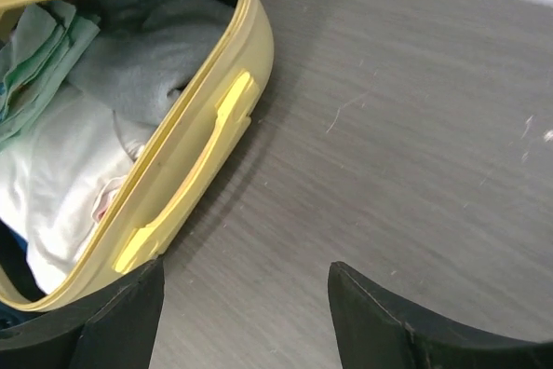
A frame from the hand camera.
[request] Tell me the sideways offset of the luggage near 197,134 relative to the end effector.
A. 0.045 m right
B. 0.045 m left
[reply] B
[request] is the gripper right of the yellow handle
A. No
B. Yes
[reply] B
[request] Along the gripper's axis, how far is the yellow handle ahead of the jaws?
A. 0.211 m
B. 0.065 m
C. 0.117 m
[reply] A
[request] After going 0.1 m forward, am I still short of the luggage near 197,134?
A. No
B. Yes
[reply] B
